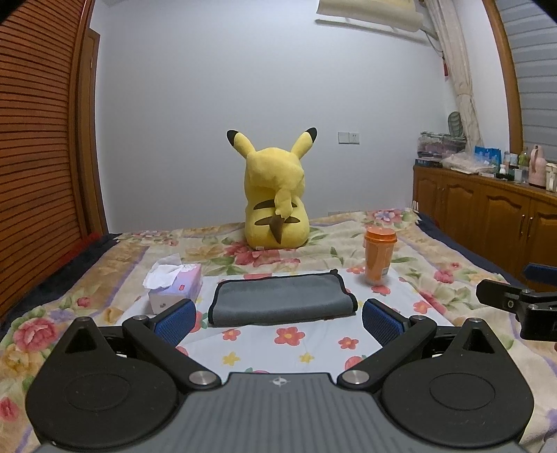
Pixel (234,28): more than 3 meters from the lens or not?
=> No.
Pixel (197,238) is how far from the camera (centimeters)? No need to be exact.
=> 106 centimeters.
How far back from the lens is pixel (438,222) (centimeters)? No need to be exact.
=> 169 centimeters.
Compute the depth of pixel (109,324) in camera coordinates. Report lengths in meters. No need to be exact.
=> 0.47 meters.
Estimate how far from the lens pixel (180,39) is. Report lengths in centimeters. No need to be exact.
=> 142 centimeters.
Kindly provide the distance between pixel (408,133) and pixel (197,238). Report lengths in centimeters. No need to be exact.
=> 183 centimeters.
